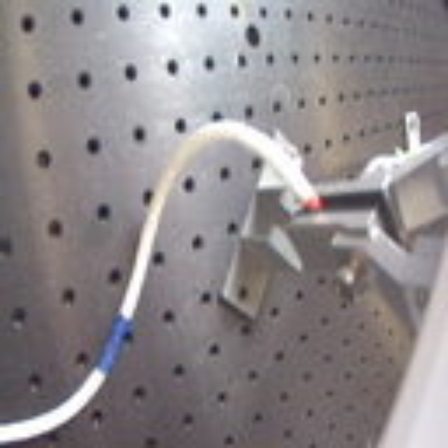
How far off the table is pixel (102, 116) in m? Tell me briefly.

It's 0.000m up.

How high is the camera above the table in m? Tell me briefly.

The camera is at 0.168m.

